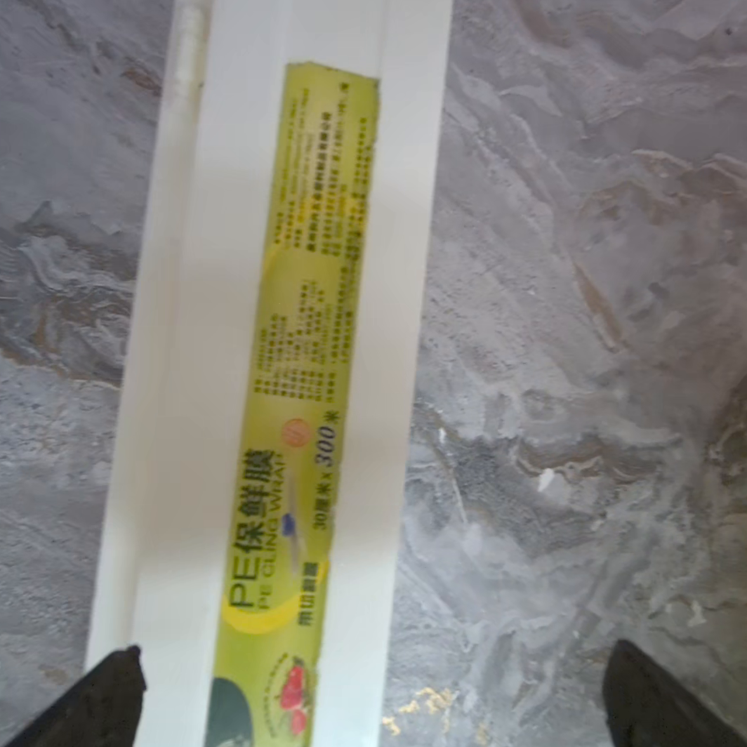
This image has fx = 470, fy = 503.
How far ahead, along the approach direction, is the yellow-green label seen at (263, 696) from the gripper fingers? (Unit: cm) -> 2.0 cm.
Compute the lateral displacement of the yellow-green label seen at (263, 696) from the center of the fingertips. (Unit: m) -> Left by 0.030 m.
